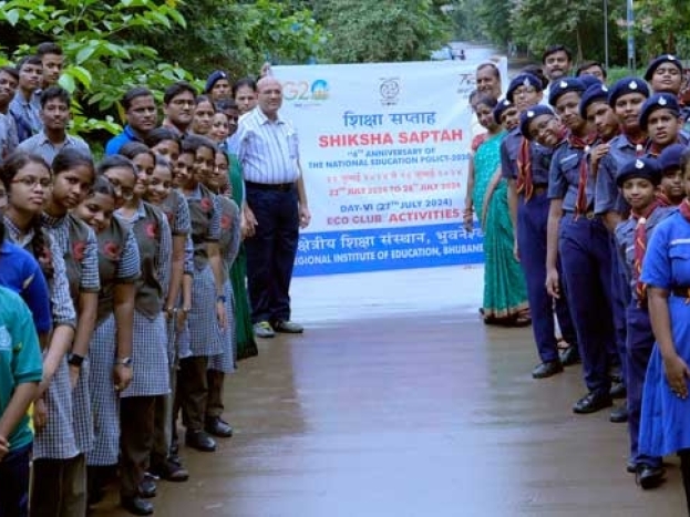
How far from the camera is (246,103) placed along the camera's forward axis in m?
10.2

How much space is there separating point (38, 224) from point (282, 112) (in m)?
7.81

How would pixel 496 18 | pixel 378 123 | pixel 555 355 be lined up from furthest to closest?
pixel 496 18, pixel 378 123, pixel 555 355

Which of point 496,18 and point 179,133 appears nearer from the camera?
point 179,133

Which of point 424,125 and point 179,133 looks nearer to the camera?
point 179,133

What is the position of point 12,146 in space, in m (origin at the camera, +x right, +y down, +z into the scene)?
(-1.86, -0.63, 7.70)

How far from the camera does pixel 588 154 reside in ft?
22.8

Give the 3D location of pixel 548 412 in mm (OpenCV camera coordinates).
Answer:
(1096, 828, 7357)

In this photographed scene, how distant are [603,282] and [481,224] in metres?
3.43

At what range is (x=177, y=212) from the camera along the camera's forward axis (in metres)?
6.19

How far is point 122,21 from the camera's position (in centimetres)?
861

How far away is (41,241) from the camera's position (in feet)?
15.2

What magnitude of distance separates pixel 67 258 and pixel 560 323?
14.6ft

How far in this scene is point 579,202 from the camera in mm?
7211

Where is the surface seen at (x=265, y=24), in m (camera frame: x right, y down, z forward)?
(-0.86, -2.52, 14.79)

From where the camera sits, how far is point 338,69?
41.0 feet

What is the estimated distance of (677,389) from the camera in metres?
5.16

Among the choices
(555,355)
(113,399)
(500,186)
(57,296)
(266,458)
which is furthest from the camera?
(500,186)

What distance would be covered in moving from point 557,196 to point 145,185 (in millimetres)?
2667

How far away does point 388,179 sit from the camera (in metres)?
12.7

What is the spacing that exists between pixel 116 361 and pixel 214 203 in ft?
5.07

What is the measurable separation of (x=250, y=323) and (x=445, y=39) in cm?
2658

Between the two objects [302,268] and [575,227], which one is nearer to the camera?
[575,227]
